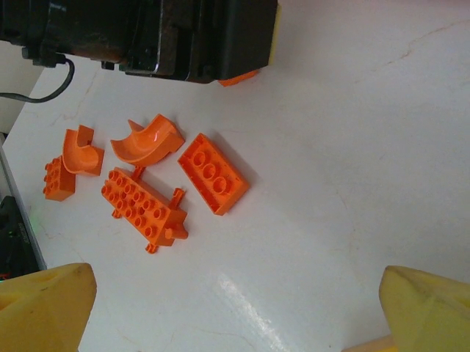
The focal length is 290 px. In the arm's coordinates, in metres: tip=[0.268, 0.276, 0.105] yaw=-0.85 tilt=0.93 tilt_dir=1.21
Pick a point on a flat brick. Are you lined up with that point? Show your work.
Flat brick: at (213, 174)
Going straight down, the gripper lands at: (321, 276)
Gap right in the picture ≈ -0.071 m
Gap up in the picture ≈ 0.072 m
Picture right, in the arm's axes = (cos(yaw), sin(yaw)) = (cos(-0.85), sin(-0.85)) = (0.660, -0.751)
Picture up, in the arm's axes = (-sin(yaw), cos(yaw)) = (0.751, 0.660)
Move = gap right · picture right + gap up · picture up = -0.071 · (0.660, -0.751) + 0.072 · (0.751, 0.660) = (0.007, 0.101) m
New position = tip + move = (0.268, 0.276) + (0.007, 0.101) = (0.275, 0.377) m
Length of the move = √(0.007² + 0.101²) = 0.101 m
Lined up (within 0.02 m)? 0.101 ≥ 0.02, so no
